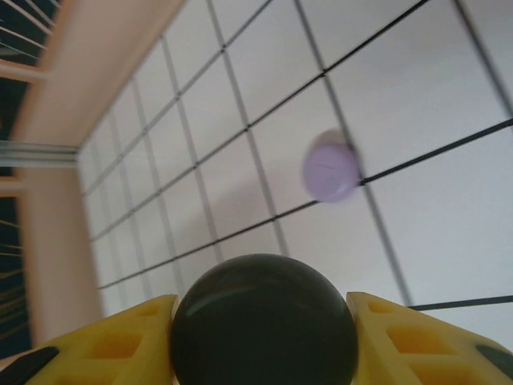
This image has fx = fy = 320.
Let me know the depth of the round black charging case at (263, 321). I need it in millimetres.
approximately 73 mm

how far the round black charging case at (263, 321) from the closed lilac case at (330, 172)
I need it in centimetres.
approximately 19.0 cm

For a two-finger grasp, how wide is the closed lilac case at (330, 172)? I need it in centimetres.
approximately 4.8 cm

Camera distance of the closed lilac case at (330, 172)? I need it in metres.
approximately 0.249 m

